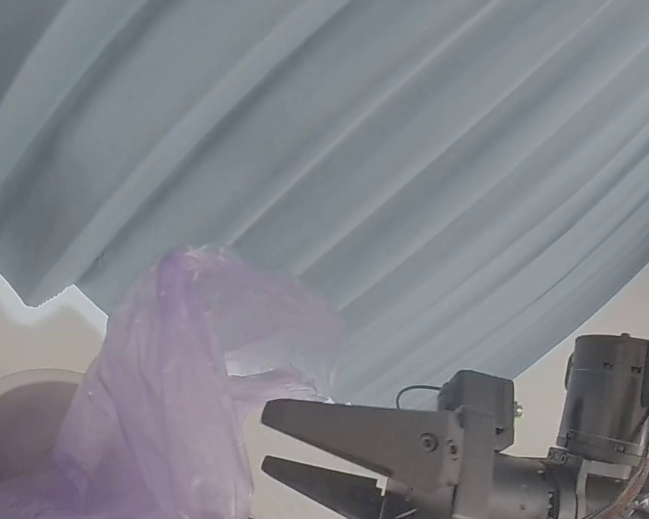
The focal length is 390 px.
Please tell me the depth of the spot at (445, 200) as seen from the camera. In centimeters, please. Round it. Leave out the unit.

87

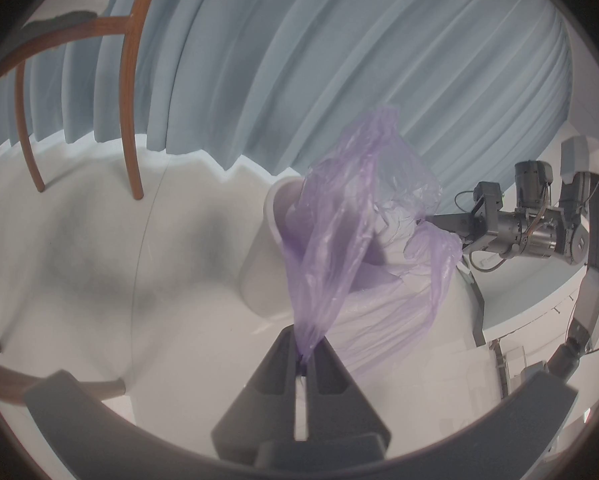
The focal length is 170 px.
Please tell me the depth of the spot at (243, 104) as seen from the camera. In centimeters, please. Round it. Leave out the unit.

37

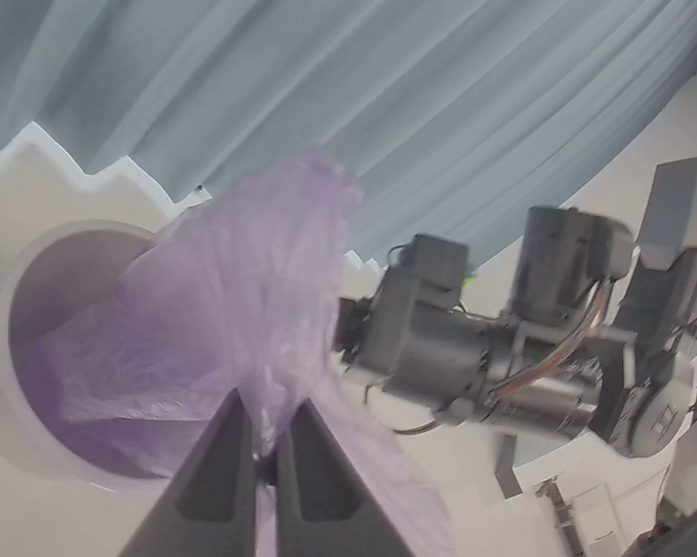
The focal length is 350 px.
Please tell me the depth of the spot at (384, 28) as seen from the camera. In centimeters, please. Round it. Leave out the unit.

56

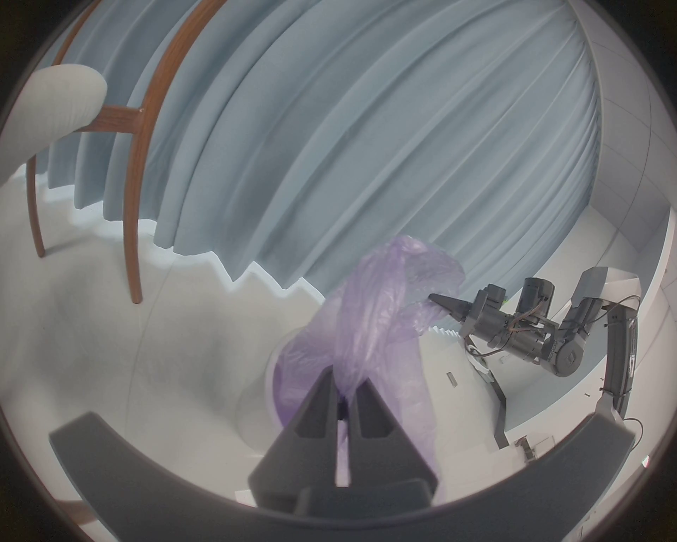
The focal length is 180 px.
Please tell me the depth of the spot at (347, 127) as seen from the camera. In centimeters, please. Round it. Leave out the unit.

39

